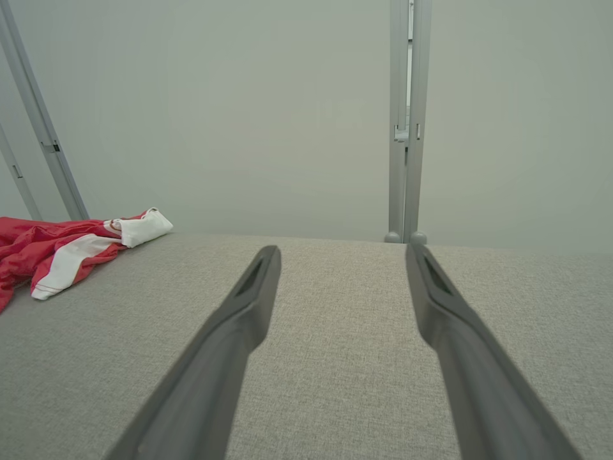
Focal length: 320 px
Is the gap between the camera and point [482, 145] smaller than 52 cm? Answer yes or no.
No

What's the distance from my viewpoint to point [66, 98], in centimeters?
Looks like 89.6 cm.

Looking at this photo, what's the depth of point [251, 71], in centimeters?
72.8 cm.

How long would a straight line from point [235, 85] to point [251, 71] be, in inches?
Looks like 2.1 in.

